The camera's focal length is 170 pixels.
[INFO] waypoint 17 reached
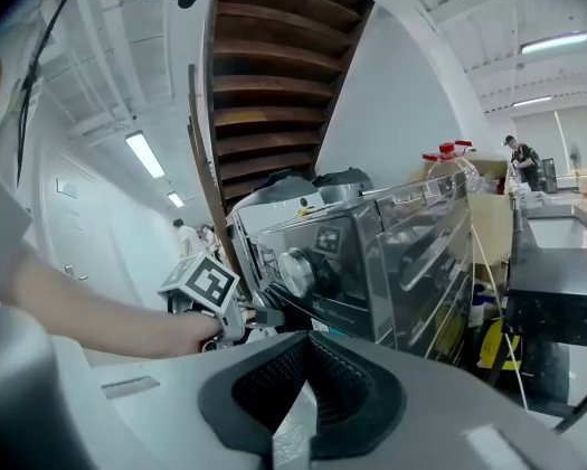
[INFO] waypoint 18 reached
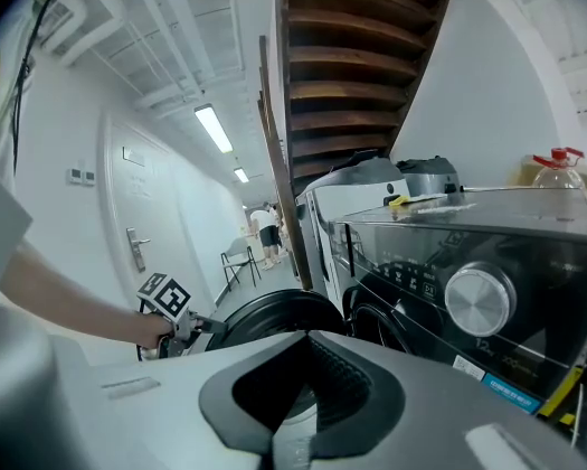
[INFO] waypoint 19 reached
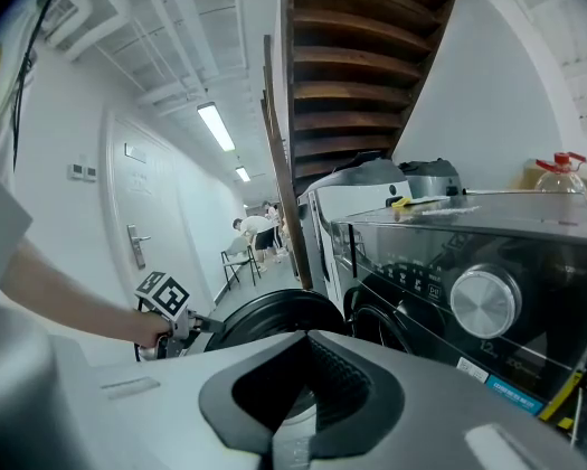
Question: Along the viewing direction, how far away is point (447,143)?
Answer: About 0.980 m.

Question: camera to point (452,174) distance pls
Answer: About 0.892 m.

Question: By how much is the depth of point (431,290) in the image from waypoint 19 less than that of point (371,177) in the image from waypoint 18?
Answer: 0.562 m.

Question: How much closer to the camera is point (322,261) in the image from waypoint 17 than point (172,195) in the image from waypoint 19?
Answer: 1.684 m.

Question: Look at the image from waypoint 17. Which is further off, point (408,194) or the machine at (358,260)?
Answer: Point (408,194).

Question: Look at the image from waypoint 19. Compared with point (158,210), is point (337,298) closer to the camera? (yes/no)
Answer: Yes.

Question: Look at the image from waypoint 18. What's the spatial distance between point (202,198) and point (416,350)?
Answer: About 3.230 m.

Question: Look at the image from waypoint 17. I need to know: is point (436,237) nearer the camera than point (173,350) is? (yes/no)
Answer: No.

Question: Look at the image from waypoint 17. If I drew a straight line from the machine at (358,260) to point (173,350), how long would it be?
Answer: About 0.229 m.

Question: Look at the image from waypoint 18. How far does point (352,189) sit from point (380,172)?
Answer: About 0.178 m.

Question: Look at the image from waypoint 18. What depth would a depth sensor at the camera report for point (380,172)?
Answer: About 0.727 m.

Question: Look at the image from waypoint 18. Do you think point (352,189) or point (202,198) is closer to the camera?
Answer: Point (352,189).

